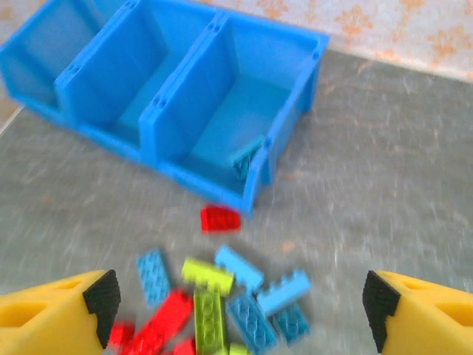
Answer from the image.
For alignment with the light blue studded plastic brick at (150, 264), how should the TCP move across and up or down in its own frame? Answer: left 11.6 cm, then down 19.4 cm
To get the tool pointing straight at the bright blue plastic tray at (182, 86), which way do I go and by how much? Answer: left 7.3 cm, then up 1.3 cm
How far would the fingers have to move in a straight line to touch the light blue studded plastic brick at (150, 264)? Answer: 31.2 cm
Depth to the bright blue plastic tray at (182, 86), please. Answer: 36.9 cm
